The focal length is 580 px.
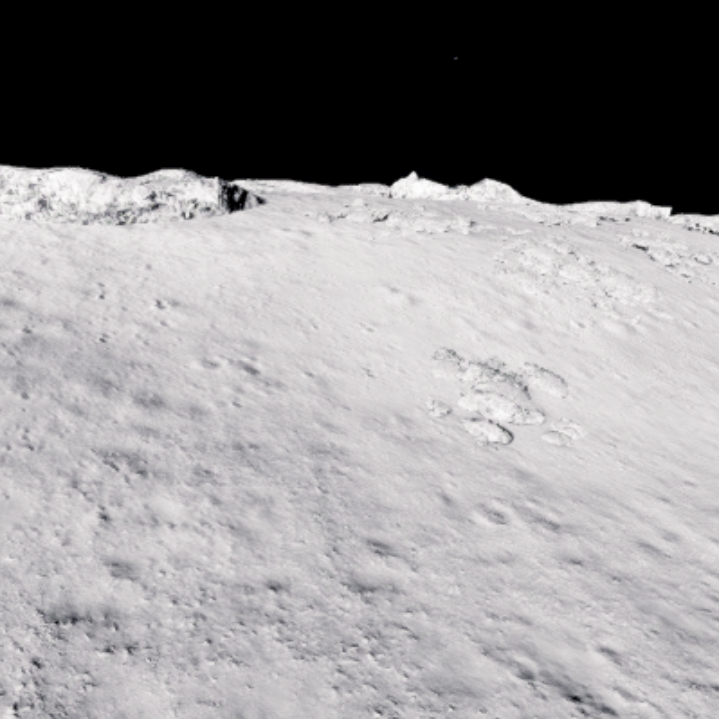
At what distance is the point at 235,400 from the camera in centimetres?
1524

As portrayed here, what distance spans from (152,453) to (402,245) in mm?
18738

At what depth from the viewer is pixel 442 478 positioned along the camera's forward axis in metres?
13.3

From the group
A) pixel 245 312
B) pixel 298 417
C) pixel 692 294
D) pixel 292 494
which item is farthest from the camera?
pixel 692 294

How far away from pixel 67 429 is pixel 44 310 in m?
7.08

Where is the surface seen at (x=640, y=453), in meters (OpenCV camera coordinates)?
(7.87, 2.59, 15.55)

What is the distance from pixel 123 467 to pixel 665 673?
33.0ft

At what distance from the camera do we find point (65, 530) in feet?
33.8

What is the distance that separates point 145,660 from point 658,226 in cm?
4334

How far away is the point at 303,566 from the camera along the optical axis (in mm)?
10246

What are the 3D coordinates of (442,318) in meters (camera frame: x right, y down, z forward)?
(3.25, -1.65, 21.85)

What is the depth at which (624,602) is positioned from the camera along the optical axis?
33.3 ft

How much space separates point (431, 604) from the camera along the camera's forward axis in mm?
9747

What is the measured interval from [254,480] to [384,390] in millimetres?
5525

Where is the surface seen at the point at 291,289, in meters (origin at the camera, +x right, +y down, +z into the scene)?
(-2.54, -2.84, 22.89)

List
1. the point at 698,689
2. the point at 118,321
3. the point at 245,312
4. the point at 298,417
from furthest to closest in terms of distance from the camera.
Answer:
the point at 245,312, the point at 118,321, the point at 298,417, the point at 698,689

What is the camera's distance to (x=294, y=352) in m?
18.3

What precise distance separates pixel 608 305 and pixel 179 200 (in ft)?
70.6

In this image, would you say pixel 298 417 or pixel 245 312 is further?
pixel 245 312

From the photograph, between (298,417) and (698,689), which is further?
(298,417)

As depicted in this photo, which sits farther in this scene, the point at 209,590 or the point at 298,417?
the point at 298,417

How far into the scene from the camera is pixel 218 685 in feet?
26.3

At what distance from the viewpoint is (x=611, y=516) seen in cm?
1267
